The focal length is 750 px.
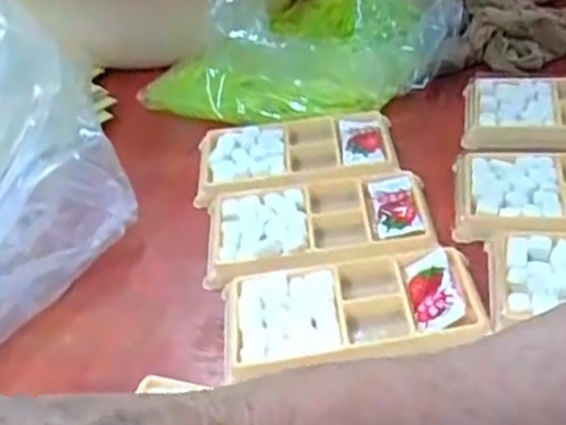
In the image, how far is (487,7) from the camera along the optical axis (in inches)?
23.09

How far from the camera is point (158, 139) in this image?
1.899 feet

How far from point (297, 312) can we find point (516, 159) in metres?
0.18

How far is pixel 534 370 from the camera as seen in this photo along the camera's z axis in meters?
0.19

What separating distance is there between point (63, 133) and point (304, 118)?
169mm

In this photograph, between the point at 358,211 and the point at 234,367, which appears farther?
the point at 358,211

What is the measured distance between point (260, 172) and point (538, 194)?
0.584 feet

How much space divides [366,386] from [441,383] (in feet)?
0.07

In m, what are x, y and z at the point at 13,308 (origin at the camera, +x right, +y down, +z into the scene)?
(-0.150, 0.053, 0.428)

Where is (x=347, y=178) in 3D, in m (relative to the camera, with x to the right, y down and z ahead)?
(0.042, -0.022, 0.487)

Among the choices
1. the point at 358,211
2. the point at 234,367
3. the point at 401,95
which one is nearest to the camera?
the point at 234,367

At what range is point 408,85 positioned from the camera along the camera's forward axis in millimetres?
567

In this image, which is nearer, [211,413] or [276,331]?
[211,413]

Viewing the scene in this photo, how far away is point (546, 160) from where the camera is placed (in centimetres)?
46.7

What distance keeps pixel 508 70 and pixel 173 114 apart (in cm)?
26.1

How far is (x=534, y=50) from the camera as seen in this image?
1.860 ft

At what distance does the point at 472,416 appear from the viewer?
17.3cm

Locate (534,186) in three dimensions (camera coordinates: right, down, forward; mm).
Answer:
(153, -16, 452)

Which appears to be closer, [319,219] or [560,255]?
[560,255]

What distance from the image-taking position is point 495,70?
572 mm

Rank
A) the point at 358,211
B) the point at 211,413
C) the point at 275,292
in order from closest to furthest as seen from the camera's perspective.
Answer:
the point at 211,413 < the point at 275,292 < the point at 358,211

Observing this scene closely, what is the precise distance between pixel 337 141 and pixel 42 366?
0.24 meters

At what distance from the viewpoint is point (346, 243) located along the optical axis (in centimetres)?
44.7
